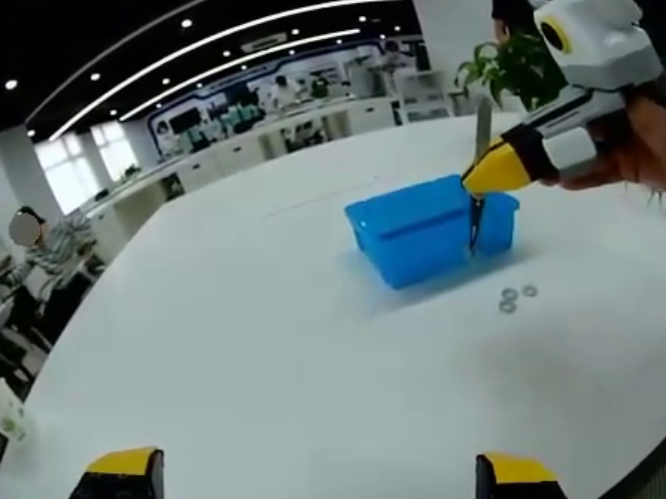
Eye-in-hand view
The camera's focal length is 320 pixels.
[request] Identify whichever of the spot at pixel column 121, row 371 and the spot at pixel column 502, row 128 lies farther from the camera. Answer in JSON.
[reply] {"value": "spot at pixel column 502, row 128"}
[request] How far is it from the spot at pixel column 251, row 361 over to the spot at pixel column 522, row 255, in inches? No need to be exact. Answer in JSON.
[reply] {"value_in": 12}
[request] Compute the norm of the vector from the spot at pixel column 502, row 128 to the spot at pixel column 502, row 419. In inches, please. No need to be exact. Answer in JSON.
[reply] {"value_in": 36}
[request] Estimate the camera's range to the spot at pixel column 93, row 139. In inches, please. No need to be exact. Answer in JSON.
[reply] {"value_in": 180}
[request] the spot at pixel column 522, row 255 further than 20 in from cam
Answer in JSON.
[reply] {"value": false}
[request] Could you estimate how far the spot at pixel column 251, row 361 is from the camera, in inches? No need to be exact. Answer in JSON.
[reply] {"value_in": 10}
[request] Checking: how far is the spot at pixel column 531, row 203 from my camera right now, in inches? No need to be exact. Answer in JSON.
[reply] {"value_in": 15}
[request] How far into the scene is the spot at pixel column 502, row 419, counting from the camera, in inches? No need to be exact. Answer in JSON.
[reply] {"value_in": 6}
